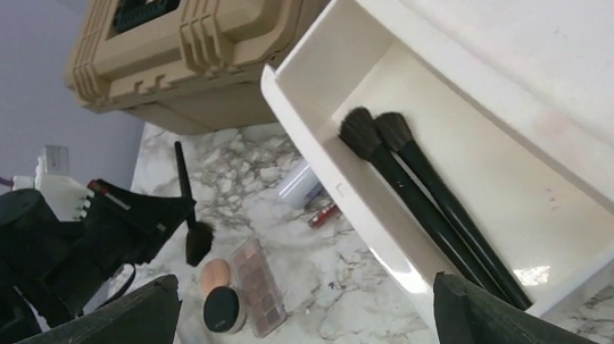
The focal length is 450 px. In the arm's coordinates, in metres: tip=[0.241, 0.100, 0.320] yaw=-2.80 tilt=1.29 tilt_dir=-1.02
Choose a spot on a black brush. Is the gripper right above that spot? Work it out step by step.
Black brush: at (393, 128)
Where the gripper would land: (417, 314)
Offset right in the image: about -0.029 m
Offset up in the image: about 0.139 m
Image right, in the arm's axes = (cos(yaw), sin(yaw)) = (cos(-2.80), sin(-2.80)) = (-0.942, -0.335)
Image up, in the arm's axes = (-sin(yaw), cos(yaw)) = (0.335, -0.942)
Move = offset right * image right + offset up * image up = -0.029 * (-0.942, -0.335) + 0.139 * (0.335, -0.942) = (0.074, -0.121) m
New position = tip + move = (0.241, 0.100) + (0.074, -0.121) = (0.315, -0.021) m
Length of the move = sqrt(0.074^2 + (-0.121)^2) = 0.142 m
Lined up (within 0.02 m)? 0.142 >= 0.02, so no
